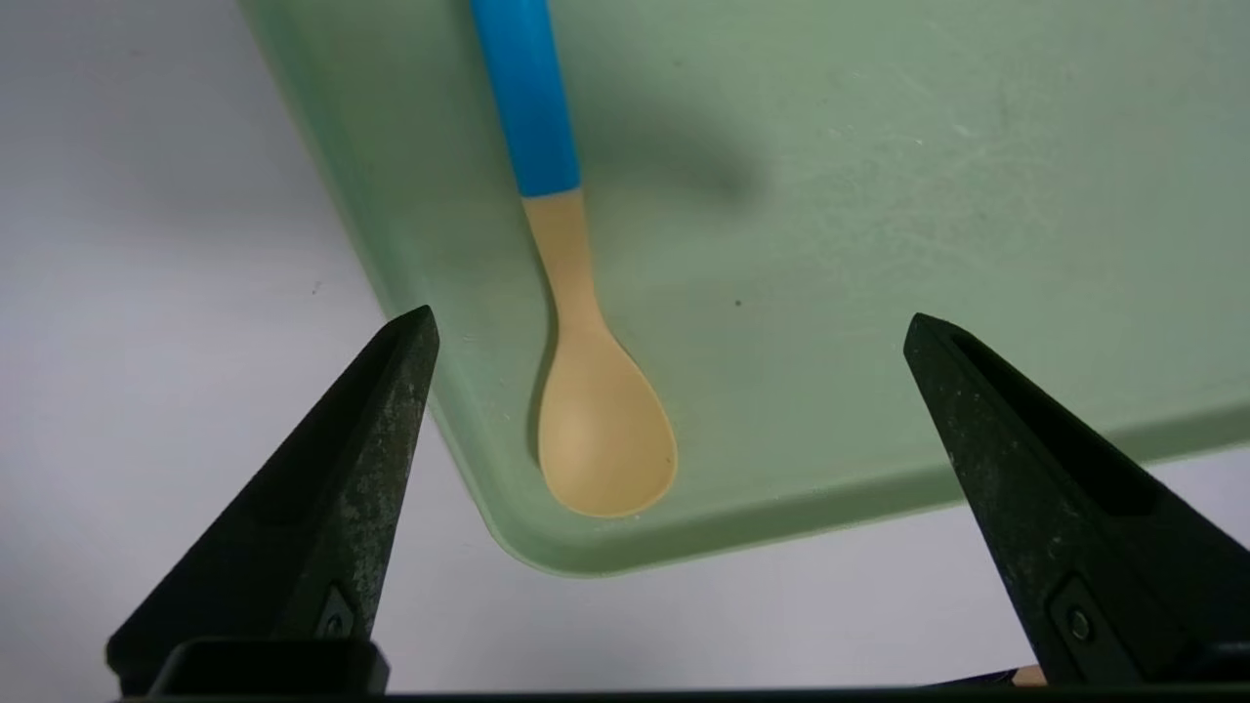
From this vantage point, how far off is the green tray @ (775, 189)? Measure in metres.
0.161 metres from the camera.

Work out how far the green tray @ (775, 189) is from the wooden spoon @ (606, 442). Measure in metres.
roughly 0.086 metres

